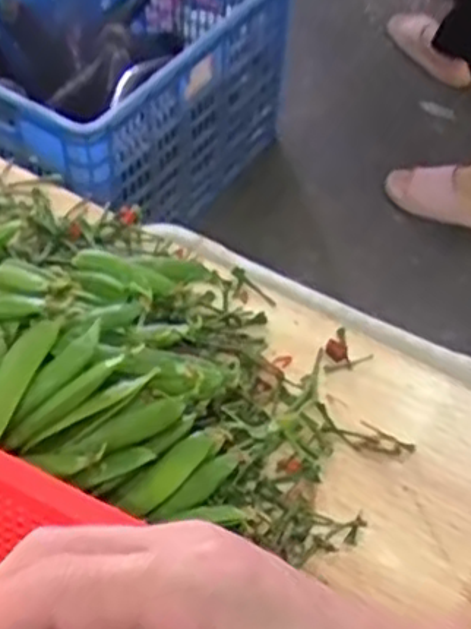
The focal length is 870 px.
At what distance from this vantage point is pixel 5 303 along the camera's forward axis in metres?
0.43

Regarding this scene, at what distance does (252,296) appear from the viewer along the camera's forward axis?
21.07 inches

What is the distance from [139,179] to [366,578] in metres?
1.12

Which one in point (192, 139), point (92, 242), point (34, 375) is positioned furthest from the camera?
point (192, 139)

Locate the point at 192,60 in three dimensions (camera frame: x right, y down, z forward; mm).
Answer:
(-72, -415, 1463)

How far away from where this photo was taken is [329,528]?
439 mm

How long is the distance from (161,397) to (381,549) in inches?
5.36

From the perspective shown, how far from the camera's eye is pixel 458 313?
5.171 ft

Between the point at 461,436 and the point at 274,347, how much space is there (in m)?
0.12

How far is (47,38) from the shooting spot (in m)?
1.67

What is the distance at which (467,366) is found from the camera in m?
1.07

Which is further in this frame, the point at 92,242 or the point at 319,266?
the point at 319,266

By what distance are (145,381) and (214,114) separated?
1265 mm

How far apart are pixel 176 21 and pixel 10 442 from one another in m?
1.60

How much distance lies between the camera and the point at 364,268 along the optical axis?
167.3cm

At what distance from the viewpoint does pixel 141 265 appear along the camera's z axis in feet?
1.70

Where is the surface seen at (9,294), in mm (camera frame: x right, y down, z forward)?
(-114, -10, 437)

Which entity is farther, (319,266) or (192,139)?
(319,266)

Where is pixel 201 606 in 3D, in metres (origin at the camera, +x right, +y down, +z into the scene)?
(-0.009, 0.079, 0.229)

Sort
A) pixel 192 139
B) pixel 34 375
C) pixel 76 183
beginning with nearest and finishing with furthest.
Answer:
pixel 34 375
pixel 76 183
pixel 192 139

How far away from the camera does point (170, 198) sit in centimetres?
159.4

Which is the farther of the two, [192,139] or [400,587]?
[192,139]

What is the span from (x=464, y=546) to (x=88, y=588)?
0.876 feet
